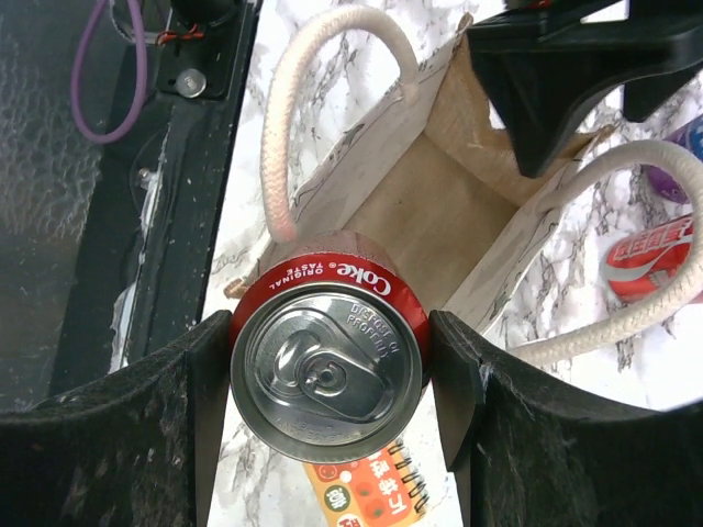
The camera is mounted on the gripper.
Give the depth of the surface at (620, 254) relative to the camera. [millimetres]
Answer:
359 millimetres
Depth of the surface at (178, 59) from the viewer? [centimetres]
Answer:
42.7 centimetres
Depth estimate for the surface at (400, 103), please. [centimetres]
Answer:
27.6 centimetres
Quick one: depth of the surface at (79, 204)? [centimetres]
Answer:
41.2 centimetres
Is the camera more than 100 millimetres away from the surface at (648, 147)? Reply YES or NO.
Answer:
YES
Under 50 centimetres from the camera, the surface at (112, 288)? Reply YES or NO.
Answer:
YES
